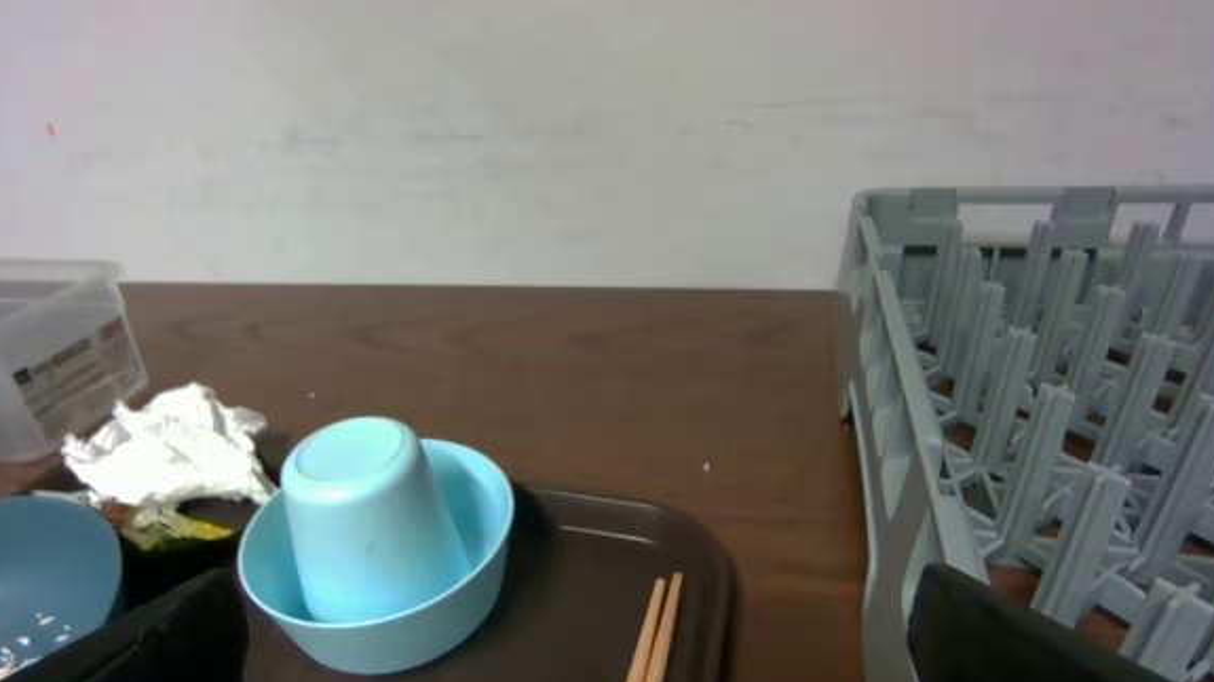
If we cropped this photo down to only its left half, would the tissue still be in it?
yes
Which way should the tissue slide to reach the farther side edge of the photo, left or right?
right
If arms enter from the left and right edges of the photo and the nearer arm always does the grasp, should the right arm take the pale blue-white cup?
no
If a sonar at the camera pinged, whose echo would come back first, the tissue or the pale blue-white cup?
the pale blue-white cup
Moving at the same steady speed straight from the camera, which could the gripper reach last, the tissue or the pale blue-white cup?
the tissue
